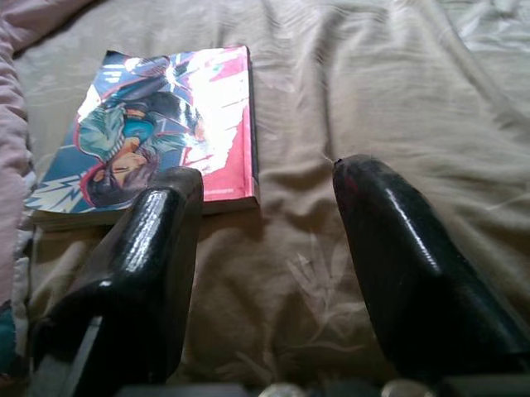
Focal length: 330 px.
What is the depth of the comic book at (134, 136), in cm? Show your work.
Actual size: about 15.1 cm
Opposite edges: (64, 141), (254, 128)
Size in pixels = sqrt((254 - 64)^2 + (141 - 128)^2) = 190 px
Depth = focal length * actual size / size in pixels = 330 * 15.1 / 190 = 26.2 cm
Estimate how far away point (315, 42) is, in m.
0.36
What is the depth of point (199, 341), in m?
0.20
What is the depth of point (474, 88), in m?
0.29
